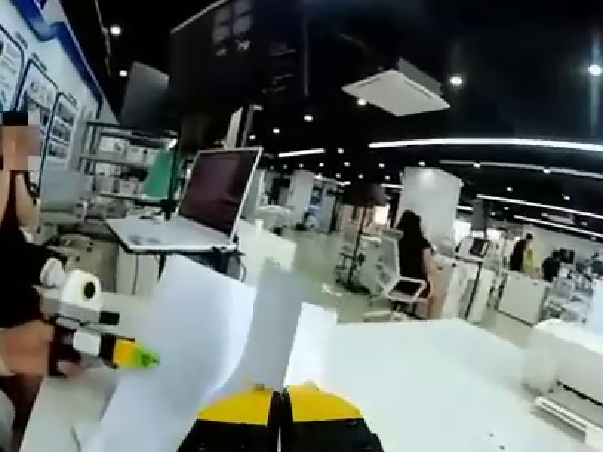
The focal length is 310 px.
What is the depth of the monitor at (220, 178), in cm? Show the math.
True span ≈ 21.6 cm
Edge pixels: (204, 224), (230, 150)
Span in pixels = √((230 − 204)² + (224 − 150)²) = 78 px
Distance from the camera = focal length × true span ÷ span in pixels = 310 × 21.6 ÷ 78 = 85.8 cm
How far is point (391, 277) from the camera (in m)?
2.972
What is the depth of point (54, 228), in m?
3.036
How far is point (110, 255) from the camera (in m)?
3.519
